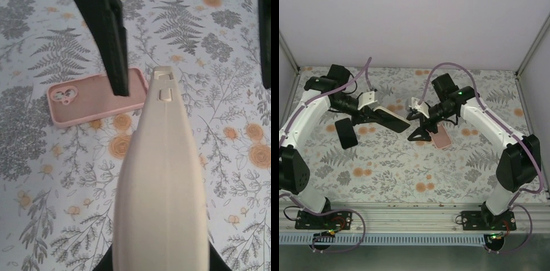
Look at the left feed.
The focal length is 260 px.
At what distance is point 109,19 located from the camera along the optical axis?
0.14m

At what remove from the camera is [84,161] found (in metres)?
0.36

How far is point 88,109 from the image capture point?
0.39 metres

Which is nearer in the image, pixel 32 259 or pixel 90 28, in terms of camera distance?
pixel 90 28

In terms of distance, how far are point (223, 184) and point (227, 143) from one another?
6.5 centimetres

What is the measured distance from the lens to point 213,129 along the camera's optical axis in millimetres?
383

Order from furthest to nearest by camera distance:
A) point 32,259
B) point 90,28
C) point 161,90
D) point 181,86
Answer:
point 181,86
point 32,259
point 90,28
point 161,90

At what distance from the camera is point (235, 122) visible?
0.39 metres

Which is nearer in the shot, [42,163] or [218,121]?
[42,163]

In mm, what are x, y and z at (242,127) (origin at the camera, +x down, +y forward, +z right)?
(-13, 386, 166)

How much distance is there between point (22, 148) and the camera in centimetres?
36.7

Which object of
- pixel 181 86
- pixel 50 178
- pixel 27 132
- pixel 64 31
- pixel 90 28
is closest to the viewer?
pixel 90 28

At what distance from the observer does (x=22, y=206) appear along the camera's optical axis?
0.33 meters

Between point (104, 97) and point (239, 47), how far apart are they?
27.3 cm

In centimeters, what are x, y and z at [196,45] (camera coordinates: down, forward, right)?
(-16.7, 46.7, 11.4)

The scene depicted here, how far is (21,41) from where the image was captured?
0.46 m

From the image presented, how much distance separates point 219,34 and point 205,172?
0.29 m

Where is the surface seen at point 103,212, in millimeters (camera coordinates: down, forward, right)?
(97, 326, -39)

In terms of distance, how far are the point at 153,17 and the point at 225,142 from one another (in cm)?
29.1

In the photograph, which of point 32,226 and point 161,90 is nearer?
point 161,90

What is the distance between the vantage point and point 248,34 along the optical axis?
485 mm

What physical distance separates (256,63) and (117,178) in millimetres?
324

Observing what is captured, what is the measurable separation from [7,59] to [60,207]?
274mm
